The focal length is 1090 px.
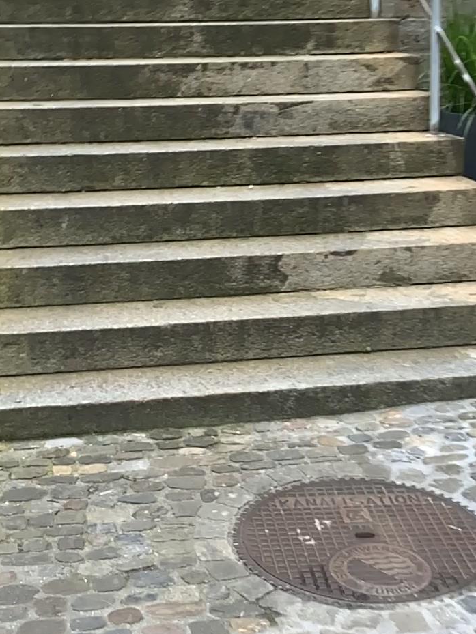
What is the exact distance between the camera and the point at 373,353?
159 inches

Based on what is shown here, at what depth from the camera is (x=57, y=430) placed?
364 cm

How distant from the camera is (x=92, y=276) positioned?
4272mm

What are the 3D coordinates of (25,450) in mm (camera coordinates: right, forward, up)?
(-688, 3507, -435)

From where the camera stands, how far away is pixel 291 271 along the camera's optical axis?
441 centimetres

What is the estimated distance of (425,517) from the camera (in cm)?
312

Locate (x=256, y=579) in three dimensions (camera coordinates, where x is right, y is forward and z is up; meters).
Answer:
(0.05, 2.82, -0.68)

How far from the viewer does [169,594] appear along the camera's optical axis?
2742mm

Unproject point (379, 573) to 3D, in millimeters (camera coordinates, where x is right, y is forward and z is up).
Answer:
(367, 2837, -667)

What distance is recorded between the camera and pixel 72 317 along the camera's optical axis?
4.08 m

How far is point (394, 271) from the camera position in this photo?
14.7ft

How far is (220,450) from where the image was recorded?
356 cm
